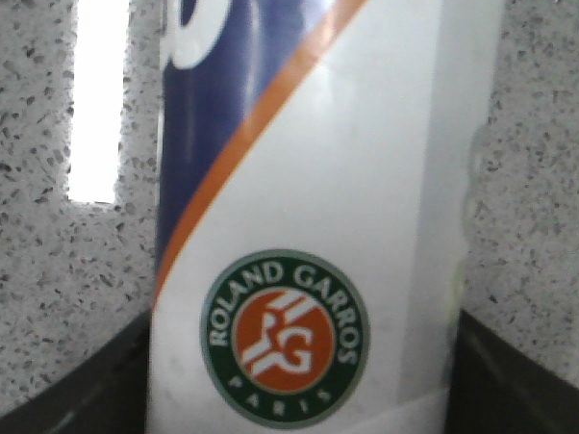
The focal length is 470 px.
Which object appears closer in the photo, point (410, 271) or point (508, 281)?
point (410, 271)

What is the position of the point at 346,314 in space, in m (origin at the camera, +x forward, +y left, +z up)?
(0.074, -0.009, -0.015)

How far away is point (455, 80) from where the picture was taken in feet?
0.24

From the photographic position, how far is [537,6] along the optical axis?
13.6 cm

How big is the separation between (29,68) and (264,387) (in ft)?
0.32

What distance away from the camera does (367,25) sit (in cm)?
6.7

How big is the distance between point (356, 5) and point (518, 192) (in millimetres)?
105

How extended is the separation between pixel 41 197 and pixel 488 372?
11.1 cm

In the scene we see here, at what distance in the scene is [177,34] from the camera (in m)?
0.07

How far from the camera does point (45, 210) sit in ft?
0.41

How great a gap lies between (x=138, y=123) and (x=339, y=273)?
0.252 ft

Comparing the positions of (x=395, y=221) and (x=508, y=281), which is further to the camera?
(x=508, y=281)

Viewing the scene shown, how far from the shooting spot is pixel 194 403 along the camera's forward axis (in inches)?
3.12

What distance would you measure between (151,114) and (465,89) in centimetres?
8.1

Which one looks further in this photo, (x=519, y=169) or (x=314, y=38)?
(x=519, y=169)

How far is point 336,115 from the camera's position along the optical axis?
0.07 metres

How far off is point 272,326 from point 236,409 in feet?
0.05

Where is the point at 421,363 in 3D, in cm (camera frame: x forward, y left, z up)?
(8.2, -2.3, -2.5)

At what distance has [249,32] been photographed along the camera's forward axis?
68 millimetres

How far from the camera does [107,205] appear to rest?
0.13 metres

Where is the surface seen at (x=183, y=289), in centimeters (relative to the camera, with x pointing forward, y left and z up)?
(7.7, 1.7, -1.2)
